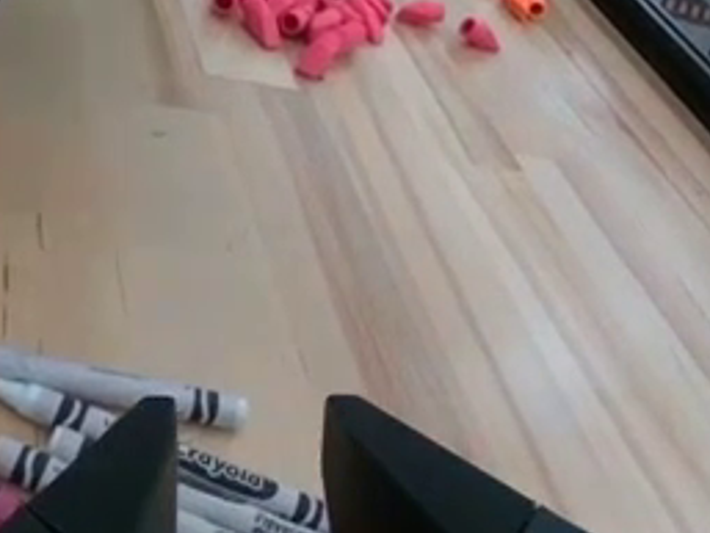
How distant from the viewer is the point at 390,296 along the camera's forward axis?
0.969 ft

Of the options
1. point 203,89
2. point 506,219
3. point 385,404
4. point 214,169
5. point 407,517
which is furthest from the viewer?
point 506,219

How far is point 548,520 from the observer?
77 mm

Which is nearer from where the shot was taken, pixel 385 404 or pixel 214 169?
pixel 385 404

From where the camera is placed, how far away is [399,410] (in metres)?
0.26

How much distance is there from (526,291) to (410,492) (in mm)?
258

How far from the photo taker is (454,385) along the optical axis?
0.28 metres

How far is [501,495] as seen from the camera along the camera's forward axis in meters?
0.08

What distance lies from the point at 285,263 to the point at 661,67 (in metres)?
0.34

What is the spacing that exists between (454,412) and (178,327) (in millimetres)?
85

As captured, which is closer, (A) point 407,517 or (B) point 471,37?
(A) point 407,517

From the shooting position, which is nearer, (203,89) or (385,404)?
(385,404)

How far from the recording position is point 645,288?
1.214ft

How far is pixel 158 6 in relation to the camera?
14.33 inches

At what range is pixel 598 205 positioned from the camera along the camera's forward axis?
1.320 ft

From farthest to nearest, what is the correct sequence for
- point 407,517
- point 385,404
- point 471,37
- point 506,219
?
point 471,37
point 506,219
point 385,404
point 407,517

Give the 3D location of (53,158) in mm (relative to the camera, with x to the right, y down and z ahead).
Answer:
(-94, -34, 269)

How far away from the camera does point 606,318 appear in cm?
34.2

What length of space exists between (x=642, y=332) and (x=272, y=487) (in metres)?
0.18

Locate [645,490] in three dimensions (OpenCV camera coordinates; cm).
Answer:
(8.3, 6.6, 28.4)

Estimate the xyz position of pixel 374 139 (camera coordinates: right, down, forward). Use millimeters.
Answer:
(6, -50, 363)

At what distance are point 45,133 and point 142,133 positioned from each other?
3.5cm
